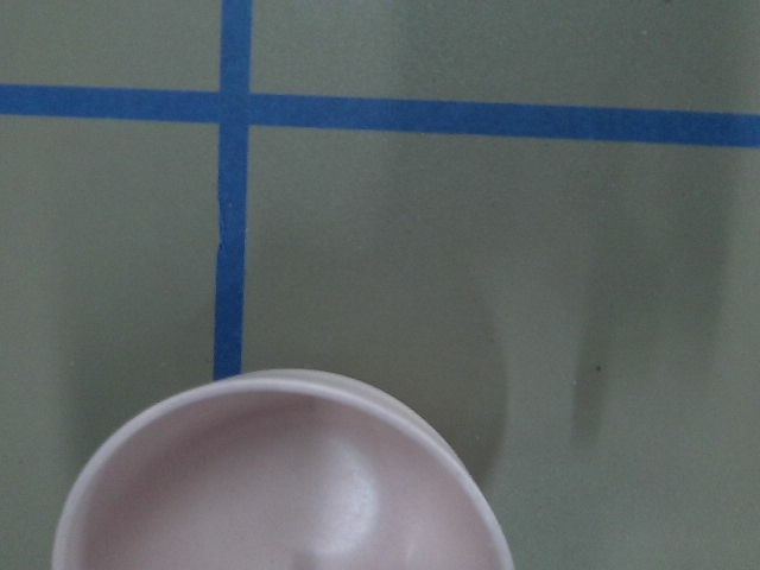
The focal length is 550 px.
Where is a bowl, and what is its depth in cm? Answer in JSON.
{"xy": [279, 476], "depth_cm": 19.5}
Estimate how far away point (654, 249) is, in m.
0.18
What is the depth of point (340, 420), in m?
0.19
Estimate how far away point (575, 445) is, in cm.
19.1
